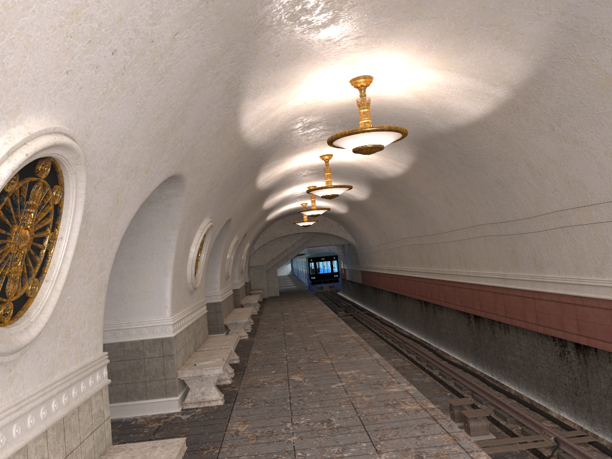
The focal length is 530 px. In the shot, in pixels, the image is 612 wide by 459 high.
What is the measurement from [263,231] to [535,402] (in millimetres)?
17821

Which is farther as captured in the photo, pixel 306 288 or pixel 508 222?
pixel 306 288

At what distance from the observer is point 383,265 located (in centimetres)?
2068

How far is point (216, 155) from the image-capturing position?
653cm

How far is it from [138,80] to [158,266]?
13.1 ft

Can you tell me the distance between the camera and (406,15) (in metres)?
4.95

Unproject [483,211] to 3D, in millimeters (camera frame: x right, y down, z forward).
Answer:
(3261, -335, 9753)

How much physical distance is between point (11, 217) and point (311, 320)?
13348 millimetres

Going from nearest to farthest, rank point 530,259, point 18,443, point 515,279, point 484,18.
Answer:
point 18,443 → point 484,18 → point 530,259 → point 515,279

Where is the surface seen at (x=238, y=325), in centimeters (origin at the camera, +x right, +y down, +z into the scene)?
(-166, 237, 1310)

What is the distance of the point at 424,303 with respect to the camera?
1571 centimetres

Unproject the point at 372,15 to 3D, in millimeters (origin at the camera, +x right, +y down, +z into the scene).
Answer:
(604, -1961, 4850)

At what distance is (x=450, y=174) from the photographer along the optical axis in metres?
9.85

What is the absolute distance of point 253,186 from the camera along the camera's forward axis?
11.1 meters

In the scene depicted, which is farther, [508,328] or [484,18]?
[508,328]

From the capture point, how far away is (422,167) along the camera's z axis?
34.5 ft

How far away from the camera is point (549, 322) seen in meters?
8.24

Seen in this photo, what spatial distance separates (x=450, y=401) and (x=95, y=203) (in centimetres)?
731

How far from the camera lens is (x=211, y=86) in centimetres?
458

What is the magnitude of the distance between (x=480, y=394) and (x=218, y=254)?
21.9 feet

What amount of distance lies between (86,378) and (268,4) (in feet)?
10.0

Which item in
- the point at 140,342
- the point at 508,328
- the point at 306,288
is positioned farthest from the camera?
the point at 306,288

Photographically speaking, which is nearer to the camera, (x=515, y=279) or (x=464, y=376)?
(x=515, y=279)
